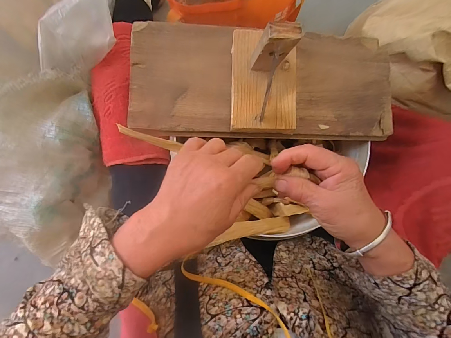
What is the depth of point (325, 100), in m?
0.260
